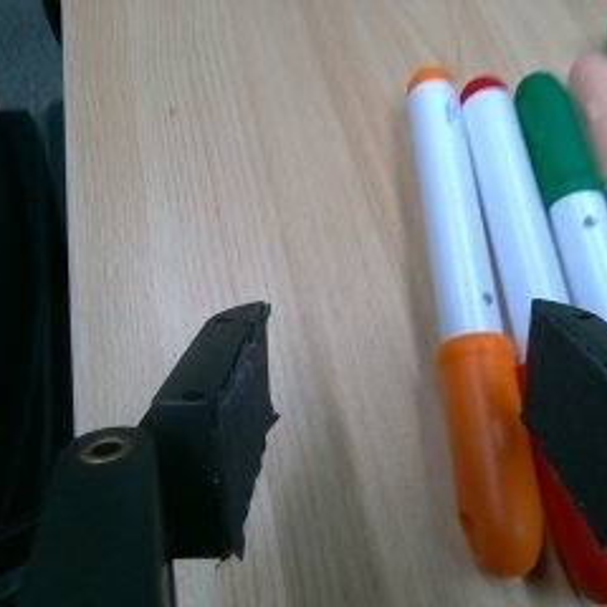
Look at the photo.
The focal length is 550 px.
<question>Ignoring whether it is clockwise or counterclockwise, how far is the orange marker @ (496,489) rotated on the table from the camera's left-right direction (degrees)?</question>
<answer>89 degrees</answer>
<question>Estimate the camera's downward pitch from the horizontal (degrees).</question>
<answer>62 degrees</answer>
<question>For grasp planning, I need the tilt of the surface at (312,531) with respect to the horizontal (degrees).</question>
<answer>0 degrees</answer>
